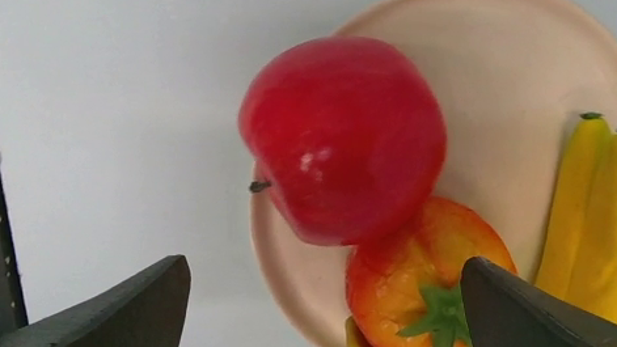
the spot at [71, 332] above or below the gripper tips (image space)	below
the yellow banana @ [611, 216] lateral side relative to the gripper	right
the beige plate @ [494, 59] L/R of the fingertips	right
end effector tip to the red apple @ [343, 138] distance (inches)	2
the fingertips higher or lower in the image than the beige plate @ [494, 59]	lower
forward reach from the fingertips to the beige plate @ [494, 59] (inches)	5
